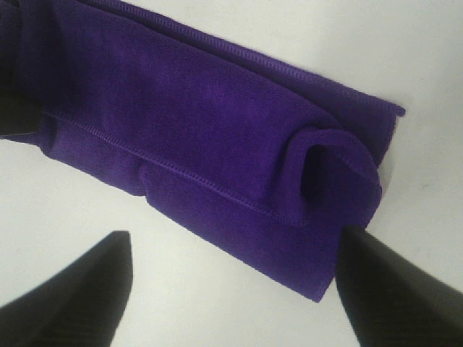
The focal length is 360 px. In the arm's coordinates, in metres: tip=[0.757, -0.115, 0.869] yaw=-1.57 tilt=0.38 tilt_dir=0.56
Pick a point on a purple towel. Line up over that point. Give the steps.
Purple towel: pixel (257, 152)
Going straight down, the gripper lands at: (266, 199)
Offset right in the picture ≈ -0.006 m
Offset up in the picture ≈ 0.032 m
Picture right, in the arm's axes = (cos(yaw), sin(yaw)) = (cos(-1.57), sin(-1.57)) = (0.001, -1.000)
Picture up, in the arm's axes = (-sin(yaw), cos(yaw)) = (1.000, 0.001)
Move = offset right * picture right + offset up * picture up = -0.006 * (0.001, -1.000) + 0.032 * (1.000, 0.001) = (0.032, 0.006) m
New position = tip + move = (0.757, -0.115) + (0.032, 0.006) = (0.789, -0.109) m
Distance to move = sqrt(0.032^2 + 0.006^2) = 0.033 m
Already lined up (within 0.02 m)? 0.033 >= 0.02, so no
